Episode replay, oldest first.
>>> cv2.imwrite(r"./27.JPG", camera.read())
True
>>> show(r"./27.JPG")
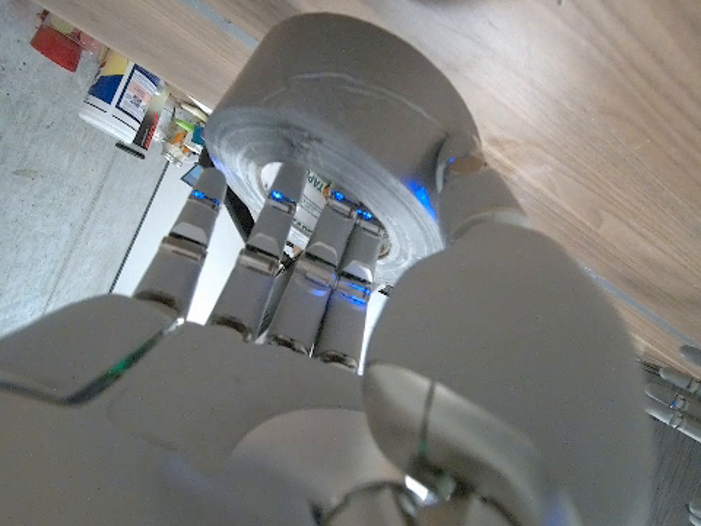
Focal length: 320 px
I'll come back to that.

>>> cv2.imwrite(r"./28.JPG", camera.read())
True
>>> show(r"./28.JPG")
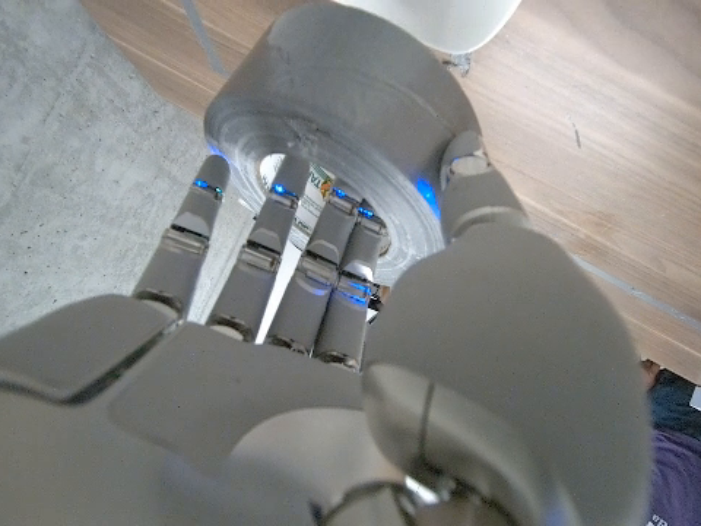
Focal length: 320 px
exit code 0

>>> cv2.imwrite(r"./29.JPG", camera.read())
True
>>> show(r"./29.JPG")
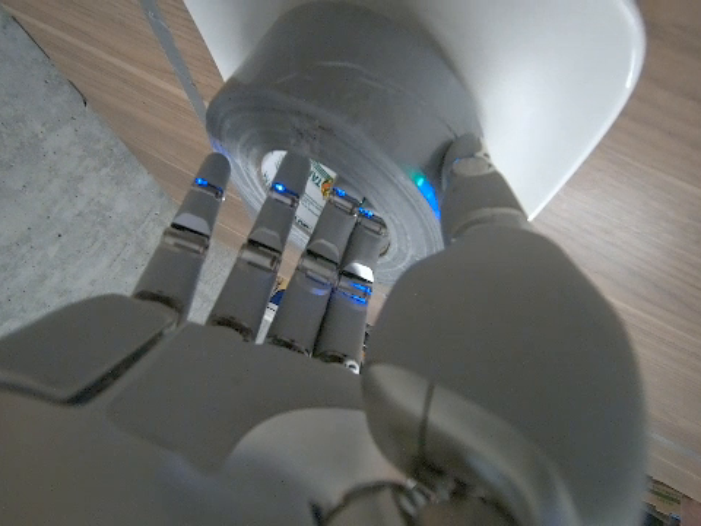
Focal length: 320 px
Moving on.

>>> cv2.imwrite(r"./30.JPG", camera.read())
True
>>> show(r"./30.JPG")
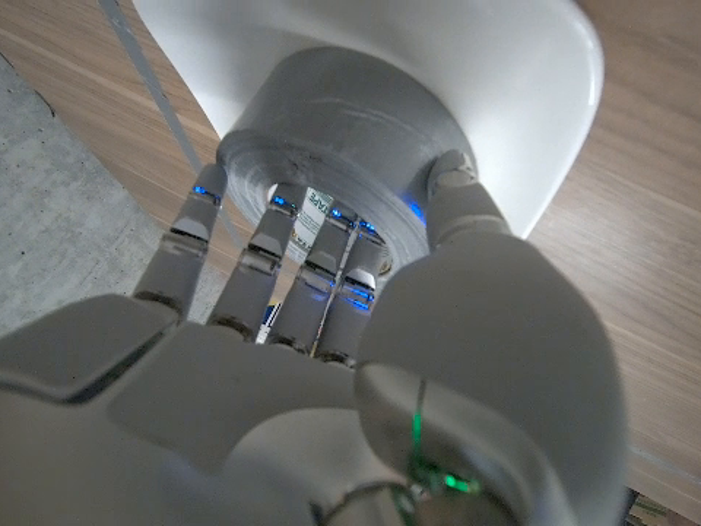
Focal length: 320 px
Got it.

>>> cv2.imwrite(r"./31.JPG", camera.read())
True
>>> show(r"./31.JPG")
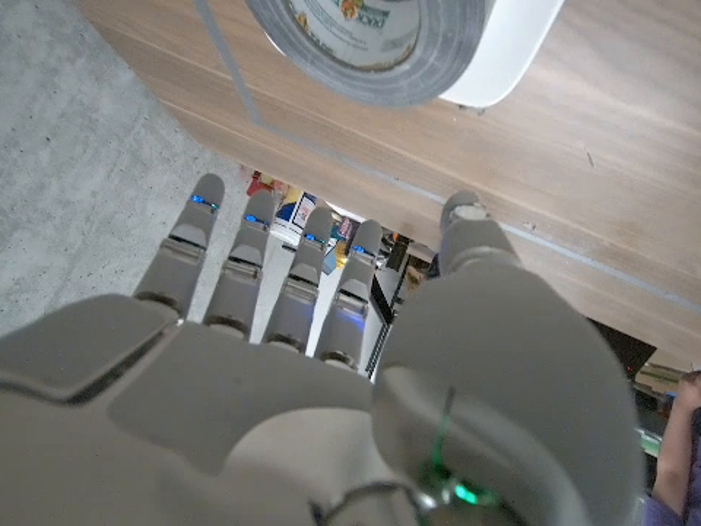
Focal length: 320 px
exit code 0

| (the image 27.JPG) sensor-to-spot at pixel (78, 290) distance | 148.9 centimetres |
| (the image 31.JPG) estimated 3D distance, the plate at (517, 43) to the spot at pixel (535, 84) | 4.5 centimetres |
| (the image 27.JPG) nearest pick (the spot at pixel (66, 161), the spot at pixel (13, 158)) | The spot at pixel (13, 158) |
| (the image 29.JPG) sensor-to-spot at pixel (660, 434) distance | 43.6 centimetres |
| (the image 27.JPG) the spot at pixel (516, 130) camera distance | 23.1 centimetres |
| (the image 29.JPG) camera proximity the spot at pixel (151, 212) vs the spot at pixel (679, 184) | The spot at pixel (679, 184) |
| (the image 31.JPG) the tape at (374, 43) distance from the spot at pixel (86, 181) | 53.2 centimetres |
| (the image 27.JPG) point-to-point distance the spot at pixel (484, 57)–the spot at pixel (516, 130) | 6.4 centimetres |
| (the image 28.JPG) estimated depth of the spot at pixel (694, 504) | 119.3 centimetres |
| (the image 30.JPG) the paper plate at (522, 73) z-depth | 11.7 centimetres |
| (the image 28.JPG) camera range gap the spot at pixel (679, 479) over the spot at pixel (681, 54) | 104.0 centimetres |
